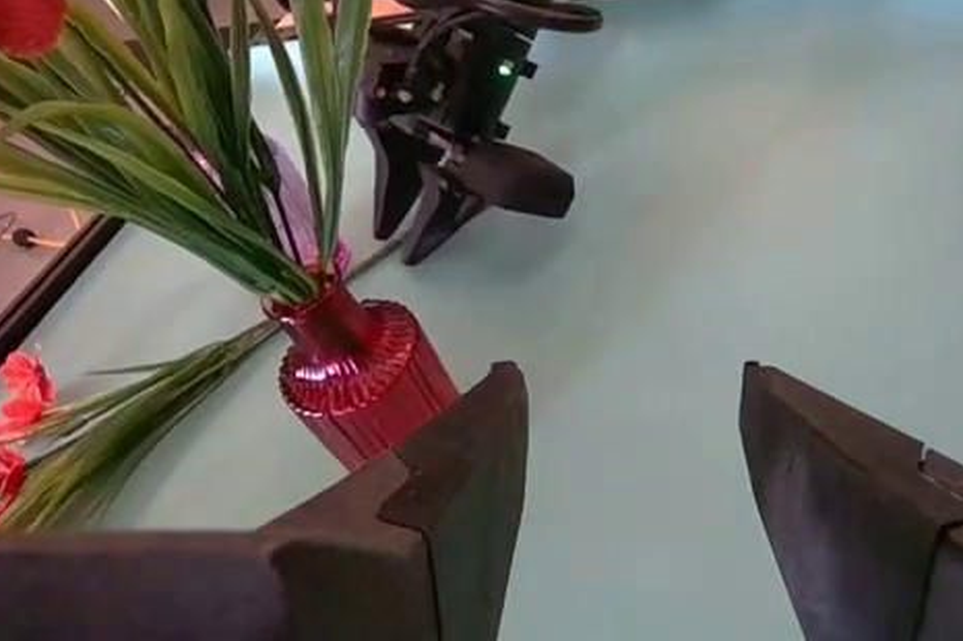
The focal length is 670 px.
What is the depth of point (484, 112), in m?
0.38
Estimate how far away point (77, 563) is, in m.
0.04
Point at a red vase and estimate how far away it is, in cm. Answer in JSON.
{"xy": [356, 373], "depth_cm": 25.3}
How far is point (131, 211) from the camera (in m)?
0.18
